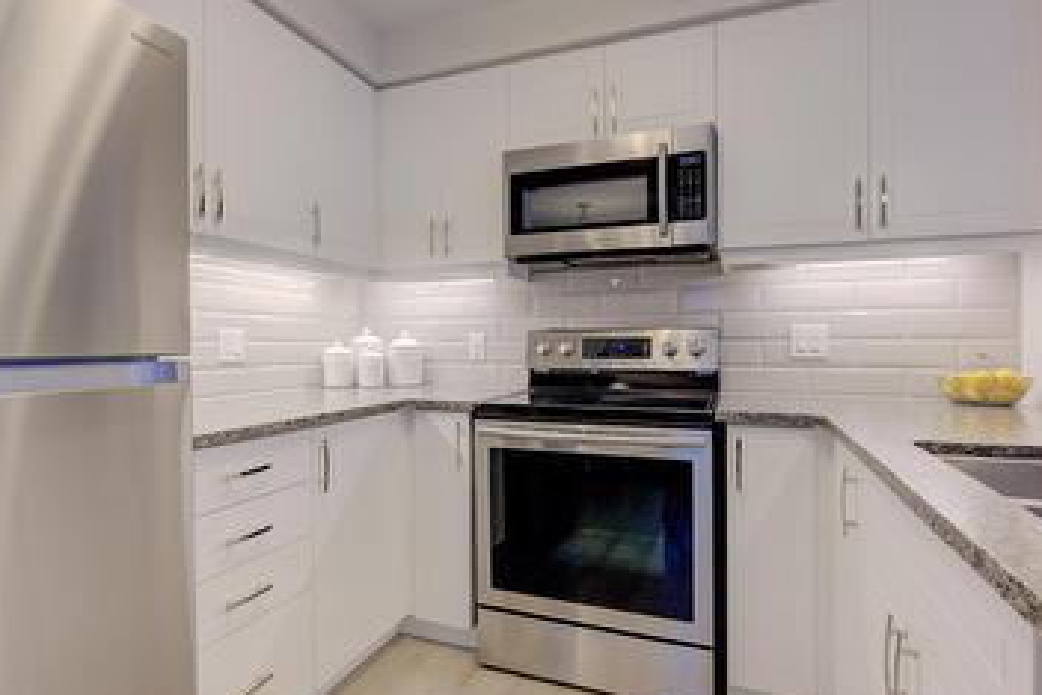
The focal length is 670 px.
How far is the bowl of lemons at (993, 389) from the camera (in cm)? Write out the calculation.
Endpoints: (943, 387), (1030, 387)
Real size: about 25.6 cm
Apparent size = 1030 - 943 = 87 px
Depth = focal length * real size / apparent size = 670 * 25.6 / 87 = 197.1 cm
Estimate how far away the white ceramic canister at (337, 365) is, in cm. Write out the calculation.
Endpoints: (338, 341), (338, 389)
Real size: about 19.3 cm
Apparent size = 389 - 341 = 48 px
Depth = focal length * real size / apparent size = 670 * 19.3 / 48 = 269.4 cm
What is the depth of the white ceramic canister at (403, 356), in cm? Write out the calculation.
Endpoints: (404, 332), (404, 387)
Real size: about 23.4 cm
Apparent size = 387 - 332 = 55 px
Depth = focal length * real size / apparent size = 670 * 23.4 / 55 = 285.1 cm
